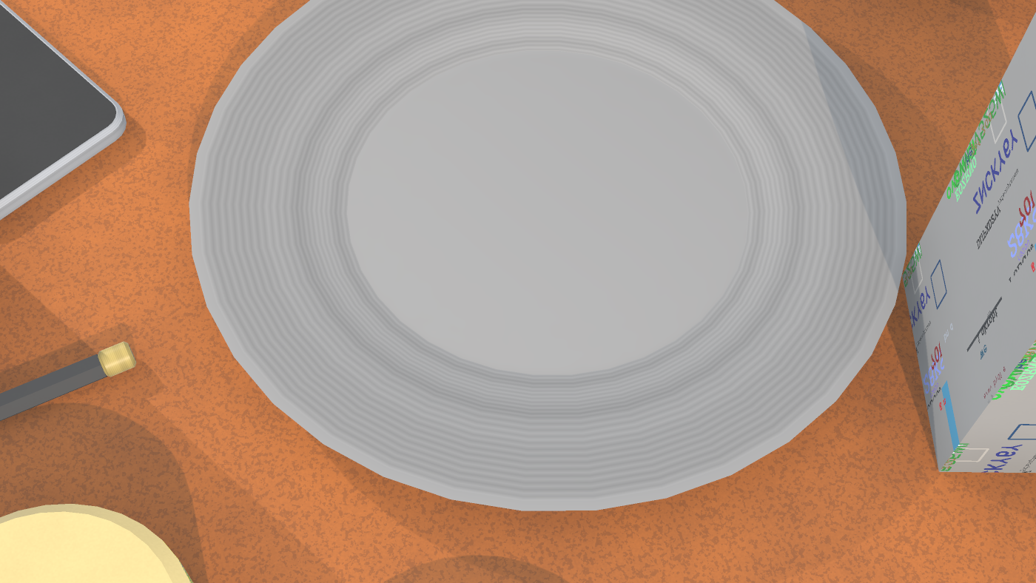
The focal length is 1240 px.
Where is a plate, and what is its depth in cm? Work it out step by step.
Pixel: (548, 239)
Edges: (192, 255), (905, 255)
Size in the image = 905 - 192 = 713 px
True size ≈ 23.8 cm
Depth = focal length · true size / size in the image = 1240 · 23.8 / 713 = 41.4 cm
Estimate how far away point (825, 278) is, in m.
0.418
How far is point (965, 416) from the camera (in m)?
0.371
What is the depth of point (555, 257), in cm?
43.1
